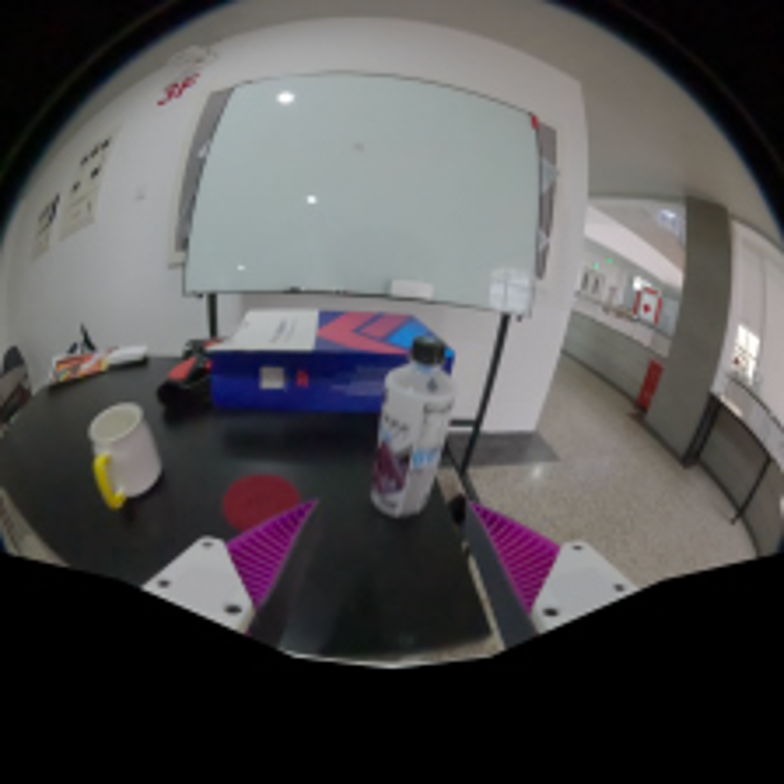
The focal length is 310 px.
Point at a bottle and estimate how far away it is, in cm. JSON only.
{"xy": [418, 397], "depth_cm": 25.6}
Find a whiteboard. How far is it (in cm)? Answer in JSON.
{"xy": [355, 183], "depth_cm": 78.8}
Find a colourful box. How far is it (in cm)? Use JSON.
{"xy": [274, 362], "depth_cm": 45.9}
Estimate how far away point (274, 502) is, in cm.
30.6
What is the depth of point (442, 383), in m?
0.271
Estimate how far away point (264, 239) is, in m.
0.810
